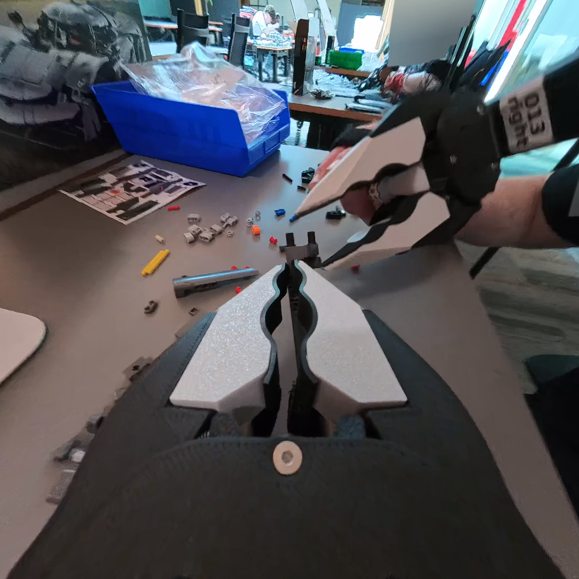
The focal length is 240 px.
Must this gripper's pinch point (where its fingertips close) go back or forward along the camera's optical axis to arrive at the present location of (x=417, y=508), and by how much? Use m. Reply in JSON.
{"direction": "back", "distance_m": 0.109}

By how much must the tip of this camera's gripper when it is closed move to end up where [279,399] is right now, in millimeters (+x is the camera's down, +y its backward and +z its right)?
(96, -27, -8)

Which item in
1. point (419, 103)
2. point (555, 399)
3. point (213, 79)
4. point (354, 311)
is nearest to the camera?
point (354, 311)

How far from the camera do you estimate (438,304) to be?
0.26 meters

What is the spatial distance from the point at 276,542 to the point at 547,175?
0.48 metres

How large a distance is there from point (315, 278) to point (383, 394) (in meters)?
0.06

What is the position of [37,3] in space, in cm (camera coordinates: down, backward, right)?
(-39.0, -33.1, -34.4)

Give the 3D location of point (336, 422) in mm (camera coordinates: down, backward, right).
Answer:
(38, -70, 14)

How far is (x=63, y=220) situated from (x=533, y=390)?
153.3 cm

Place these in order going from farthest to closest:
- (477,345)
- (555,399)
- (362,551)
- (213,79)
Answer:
(213,79)
(555,399)
(477,345)
(362,551)

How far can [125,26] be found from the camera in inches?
17.26

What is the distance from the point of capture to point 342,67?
2.16 metres

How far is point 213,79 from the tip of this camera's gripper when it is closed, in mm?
507

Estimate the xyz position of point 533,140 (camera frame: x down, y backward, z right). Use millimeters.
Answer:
(-96, -157, 158)

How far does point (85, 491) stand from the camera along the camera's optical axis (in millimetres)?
48

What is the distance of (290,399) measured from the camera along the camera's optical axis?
16.7 cm

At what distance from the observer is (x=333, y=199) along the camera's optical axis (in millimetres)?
144

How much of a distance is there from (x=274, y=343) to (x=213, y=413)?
2.7 cm

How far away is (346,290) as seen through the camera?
261mm

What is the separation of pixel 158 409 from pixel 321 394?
4.3 cm

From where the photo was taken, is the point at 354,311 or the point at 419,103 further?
the point at 419,103

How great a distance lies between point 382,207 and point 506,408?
183 mm

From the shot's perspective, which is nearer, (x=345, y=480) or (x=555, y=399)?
(x=345, y=480)

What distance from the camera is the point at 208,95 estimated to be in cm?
44.6

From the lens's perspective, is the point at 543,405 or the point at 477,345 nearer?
the point at 477,345

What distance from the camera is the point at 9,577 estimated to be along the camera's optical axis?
0.128 ft

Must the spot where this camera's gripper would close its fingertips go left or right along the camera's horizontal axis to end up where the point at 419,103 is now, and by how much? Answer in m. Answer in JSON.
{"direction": "right", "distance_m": 0.082}
